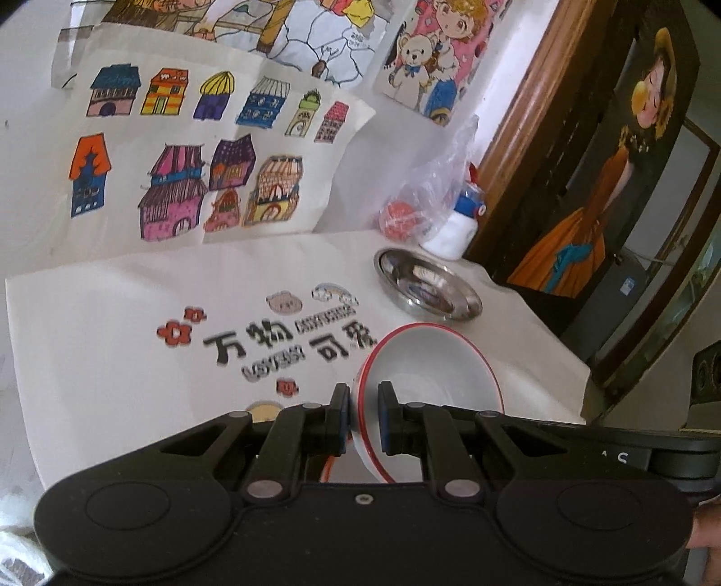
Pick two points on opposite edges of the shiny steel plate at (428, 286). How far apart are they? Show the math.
True size ≈ 15.7 cm
Opposite edges: (374, 261), (476, 316)
Size in pixels = √((476 - 374)² + (316 - 261)²) = 116 px
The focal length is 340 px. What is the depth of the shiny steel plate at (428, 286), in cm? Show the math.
Depth = focal length × true size / size in pixels = 340 × 15.7 / 116 = 46.0 cm
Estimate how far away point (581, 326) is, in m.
1.564
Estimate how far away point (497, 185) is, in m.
0.640
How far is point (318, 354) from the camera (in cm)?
31.1
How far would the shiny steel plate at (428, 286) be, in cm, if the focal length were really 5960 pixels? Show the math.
Depth = focal length × true size / size in pixels = 5960 × 15.7 / 116 = 806.7 cm
